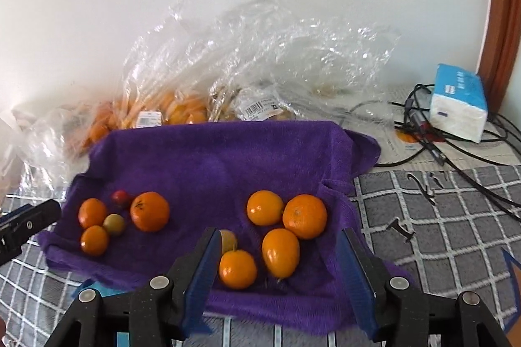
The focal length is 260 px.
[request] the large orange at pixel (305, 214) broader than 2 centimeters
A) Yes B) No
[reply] A
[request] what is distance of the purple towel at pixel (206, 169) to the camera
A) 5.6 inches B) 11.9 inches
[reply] B
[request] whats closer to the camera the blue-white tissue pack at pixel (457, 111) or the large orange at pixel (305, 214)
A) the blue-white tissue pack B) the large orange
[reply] B
